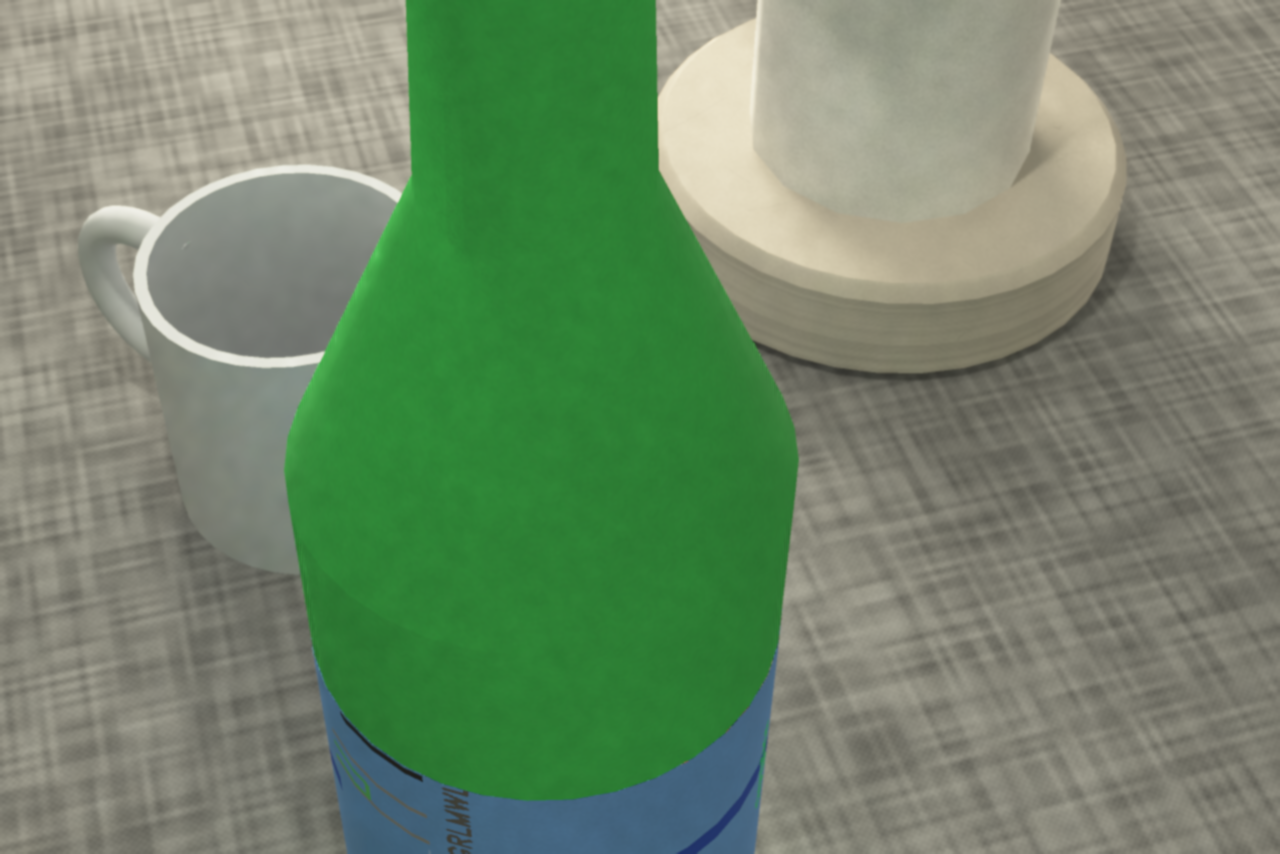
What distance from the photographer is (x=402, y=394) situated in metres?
0.257

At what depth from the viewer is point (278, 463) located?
48.1cm

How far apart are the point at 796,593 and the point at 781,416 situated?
0.228 metres

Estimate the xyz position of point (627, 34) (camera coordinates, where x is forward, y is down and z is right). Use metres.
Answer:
(0.227, -0.045, -0.001)

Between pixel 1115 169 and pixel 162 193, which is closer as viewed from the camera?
pixel 1115 169

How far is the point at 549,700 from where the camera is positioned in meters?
0.274

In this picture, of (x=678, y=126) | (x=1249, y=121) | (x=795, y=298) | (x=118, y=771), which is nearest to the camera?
(x=118, y=771)

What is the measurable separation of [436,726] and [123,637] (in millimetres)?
237

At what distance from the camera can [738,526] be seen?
273 millimetres

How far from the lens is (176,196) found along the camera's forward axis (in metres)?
0.615

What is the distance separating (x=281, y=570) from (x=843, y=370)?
0.559 feet

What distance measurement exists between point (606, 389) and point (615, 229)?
0.070 ft

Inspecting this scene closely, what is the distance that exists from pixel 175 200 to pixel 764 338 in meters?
0.192

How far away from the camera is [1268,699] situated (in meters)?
0.491

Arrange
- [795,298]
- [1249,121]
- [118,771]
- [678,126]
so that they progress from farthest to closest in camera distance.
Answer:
[1249,121] > [678,126] > [795,298] > [118,771]

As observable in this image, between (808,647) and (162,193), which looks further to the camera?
(162,193)

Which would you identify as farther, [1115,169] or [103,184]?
[103,184]

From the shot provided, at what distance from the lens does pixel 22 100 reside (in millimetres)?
646

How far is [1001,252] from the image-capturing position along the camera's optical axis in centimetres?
55.1

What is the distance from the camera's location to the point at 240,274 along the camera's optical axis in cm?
52.3

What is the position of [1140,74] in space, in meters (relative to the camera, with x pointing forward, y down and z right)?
(0.667, -0.120, 0.170)

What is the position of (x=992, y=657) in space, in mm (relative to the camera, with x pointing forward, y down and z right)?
(498, 58, 89)
